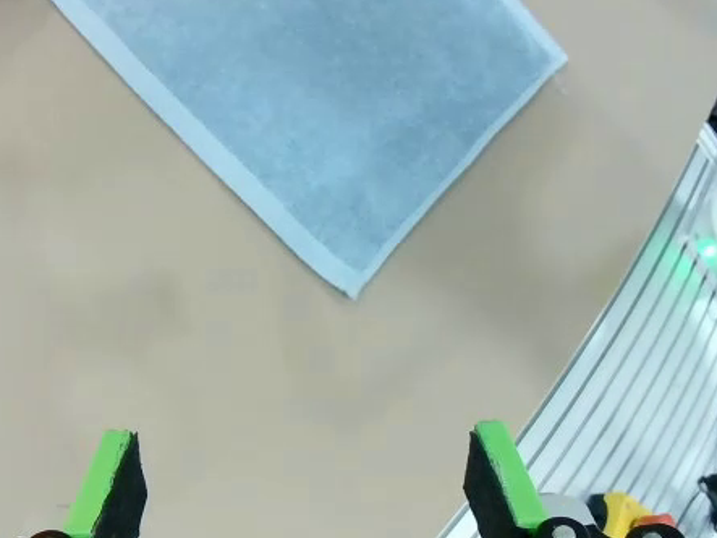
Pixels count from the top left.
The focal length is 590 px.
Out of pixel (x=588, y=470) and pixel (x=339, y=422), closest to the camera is pixel (x=339, y=422).
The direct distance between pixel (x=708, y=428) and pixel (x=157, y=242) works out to 74.2 cm.
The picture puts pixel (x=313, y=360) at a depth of 38.6 cm.
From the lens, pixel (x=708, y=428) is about 69.9 cm away.
